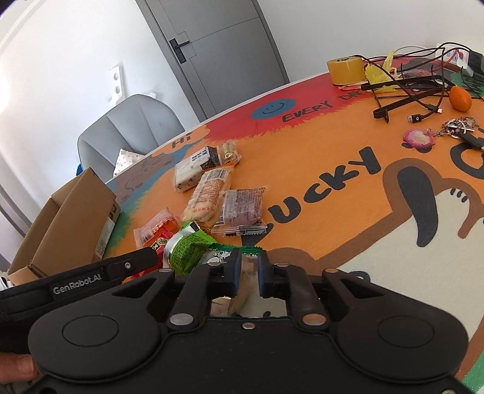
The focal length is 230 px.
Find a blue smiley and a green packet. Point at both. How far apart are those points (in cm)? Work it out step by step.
Blue smiley: at (274, 108), depth ≈ 41.8 cm
Green packet: at (185, 248), depth ≈ 18.8 cm
Offset across the image ≈ 24.5 cm
Depth offset = 41.8 - 18.8 = 23.0 cm
Distance = √(offset across the image² + depth offset²) = √(24.5² + 23.0²) = 33.6 cm
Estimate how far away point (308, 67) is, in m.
1.305
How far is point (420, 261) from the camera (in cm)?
12.5
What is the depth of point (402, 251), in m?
0.138
